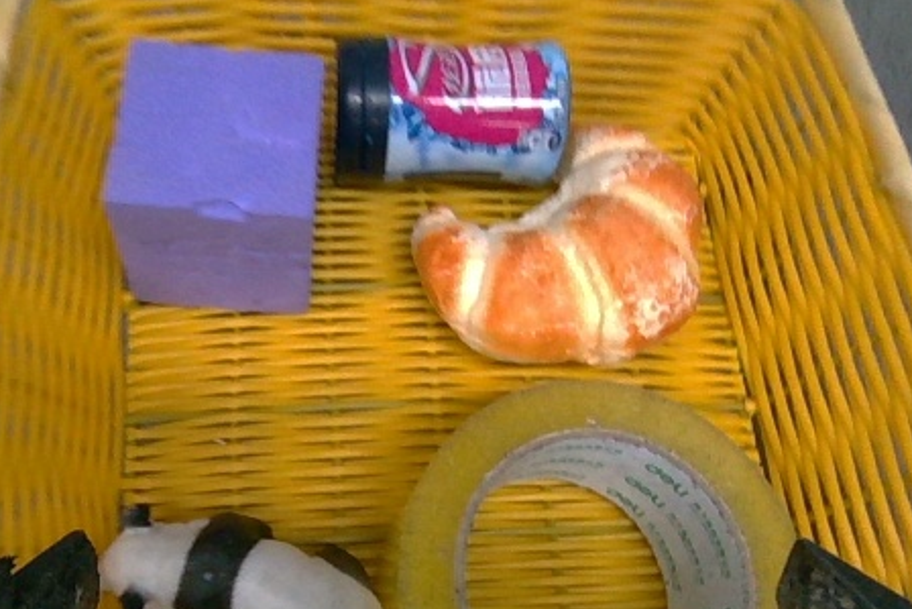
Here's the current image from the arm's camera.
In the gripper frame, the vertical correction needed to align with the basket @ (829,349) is 4.6 centimeters down.
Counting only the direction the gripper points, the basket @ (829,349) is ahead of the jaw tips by 16.1 centimeters.
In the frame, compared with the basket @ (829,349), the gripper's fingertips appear lower.
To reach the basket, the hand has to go right.
